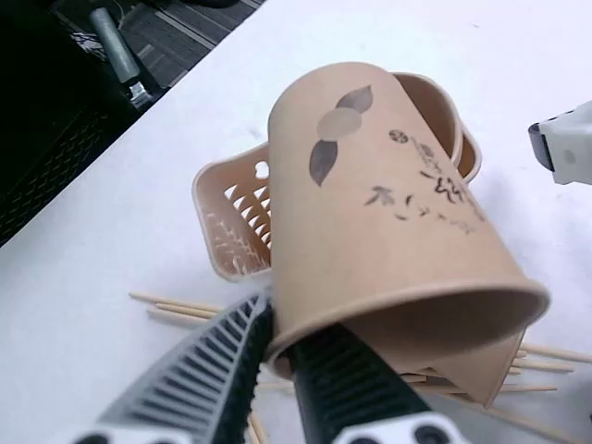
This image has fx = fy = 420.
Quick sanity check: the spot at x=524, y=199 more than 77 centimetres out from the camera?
no
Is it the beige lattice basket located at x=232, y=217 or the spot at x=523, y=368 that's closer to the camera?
the beige lattice basket located at x=232, y=217
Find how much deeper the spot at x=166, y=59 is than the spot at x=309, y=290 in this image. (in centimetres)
~123.8 centimetres
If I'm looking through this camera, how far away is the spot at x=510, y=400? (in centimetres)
~29.2 centimetres
